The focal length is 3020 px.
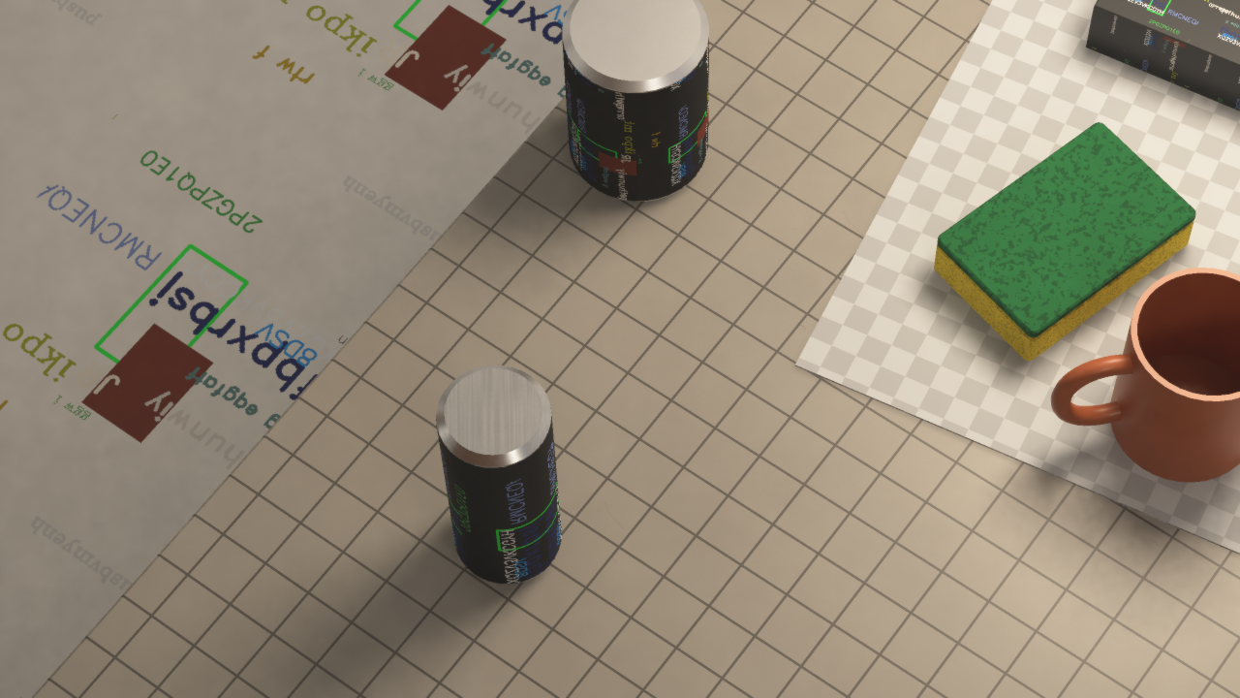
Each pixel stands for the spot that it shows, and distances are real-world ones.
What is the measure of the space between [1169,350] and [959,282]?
11.2 cm

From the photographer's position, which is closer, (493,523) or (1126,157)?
(493,523)

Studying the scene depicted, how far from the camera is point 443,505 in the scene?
1.509 m

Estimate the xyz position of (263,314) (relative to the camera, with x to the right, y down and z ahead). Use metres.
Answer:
(-0.294, -0.028, 2.488)

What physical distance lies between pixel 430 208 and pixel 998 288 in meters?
1.071

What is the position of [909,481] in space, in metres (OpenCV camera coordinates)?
(0.145, 0.066, 1.510)

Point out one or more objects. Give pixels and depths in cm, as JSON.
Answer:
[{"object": "sponge", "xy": [1064, 240], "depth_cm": 154.0}]

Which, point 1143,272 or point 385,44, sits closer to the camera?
point 1143,272

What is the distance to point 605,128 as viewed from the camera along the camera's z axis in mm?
1535

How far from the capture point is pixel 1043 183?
5.108 feet

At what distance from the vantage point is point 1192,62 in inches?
62.94

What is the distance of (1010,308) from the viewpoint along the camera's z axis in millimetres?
1521

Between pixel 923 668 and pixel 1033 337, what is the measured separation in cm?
18.1

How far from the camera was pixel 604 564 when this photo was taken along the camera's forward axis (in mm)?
1491

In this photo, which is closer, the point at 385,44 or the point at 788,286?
the point at 788,286

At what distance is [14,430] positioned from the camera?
244.0 centimetres

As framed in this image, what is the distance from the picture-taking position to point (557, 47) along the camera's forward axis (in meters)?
2.614

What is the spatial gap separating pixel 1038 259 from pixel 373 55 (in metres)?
1.179
